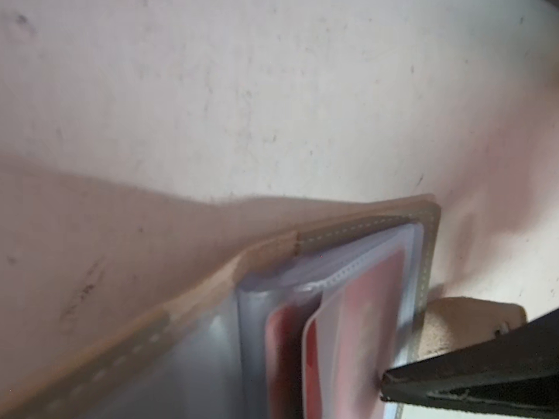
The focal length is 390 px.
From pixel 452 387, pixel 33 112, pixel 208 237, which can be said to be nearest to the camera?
pixel 33 112

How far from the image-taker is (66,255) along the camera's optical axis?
0.073 metres

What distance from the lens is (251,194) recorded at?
0.088 metres

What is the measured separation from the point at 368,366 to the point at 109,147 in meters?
0.090

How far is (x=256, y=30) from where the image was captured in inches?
3.03

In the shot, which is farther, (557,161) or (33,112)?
(557,161)

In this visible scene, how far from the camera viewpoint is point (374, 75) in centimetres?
9.4

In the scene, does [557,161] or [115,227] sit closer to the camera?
[115,227]

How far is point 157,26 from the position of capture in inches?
2.71

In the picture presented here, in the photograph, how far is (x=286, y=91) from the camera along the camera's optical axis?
0.274 feet

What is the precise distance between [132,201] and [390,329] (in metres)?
0.086

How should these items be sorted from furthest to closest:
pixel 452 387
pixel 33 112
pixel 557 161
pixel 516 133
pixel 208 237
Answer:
pixel 557 161 > pixel 516 133 > pixel 452 387 > pixel 208 237 > pixel 33 112

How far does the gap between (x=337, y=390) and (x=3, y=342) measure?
3.03 inches

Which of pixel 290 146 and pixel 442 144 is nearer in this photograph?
pixel 290 146

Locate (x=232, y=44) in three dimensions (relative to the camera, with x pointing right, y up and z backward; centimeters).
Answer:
(-0.8, 2.8, -7.5)

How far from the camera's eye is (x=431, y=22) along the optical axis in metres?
0.099

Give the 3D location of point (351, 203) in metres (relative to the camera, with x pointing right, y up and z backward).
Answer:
(0.020, 0.001, -0.104)

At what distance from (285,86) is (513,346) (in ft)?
0.285

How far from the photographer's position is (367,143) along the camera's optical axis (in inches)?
3.93

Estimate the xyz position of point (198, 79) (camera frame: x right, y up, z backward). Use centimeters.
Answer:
(-1.4, 2.2, -7.4)

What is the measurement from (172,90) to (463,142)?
0.091 metres

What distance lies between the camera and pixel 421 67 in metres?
0.101
